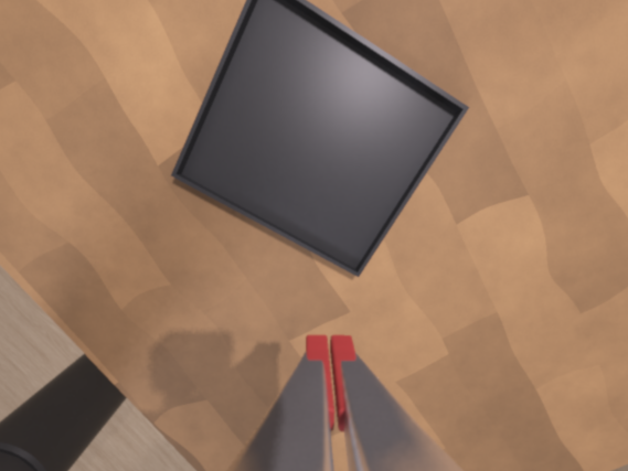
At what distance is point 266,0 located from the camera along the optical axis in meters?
0.18

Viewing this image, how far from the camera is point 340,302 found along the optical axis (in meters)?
0.24

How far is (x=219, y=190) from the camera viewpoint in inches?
8.21

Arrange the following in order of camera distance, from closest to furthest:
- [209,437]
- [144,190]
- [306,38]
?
[306,38]
[144,190]
[209,437]

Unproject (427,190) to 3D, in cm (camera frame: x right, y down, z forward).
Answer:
(9.0, -3.6, 21.6)

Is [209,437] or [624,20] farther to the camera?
[209,437]

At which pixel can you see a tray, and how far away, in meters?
(314, 128), 0.200 meters

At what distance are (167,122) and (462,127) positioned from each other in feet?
0.73

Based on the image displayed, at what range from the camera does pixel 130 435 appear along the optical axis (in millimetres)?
1089

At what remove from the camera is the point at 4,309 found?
0.95m

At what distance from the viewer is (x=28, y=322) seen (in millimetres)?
961

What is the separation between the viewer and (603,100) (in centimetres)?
20.4

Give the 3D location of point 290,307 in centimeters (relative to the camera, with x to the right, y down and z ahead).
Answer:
(-2.1, 6.4, 23.7)

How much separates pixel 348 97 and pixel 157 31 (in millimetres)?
142

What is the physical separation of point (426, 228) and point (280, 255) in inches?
4.83

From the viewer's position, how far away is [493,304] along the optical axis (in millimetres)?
241

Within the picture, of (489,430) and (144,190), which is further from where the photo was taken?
(489,430)

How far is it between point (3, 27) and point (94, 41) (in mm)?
63
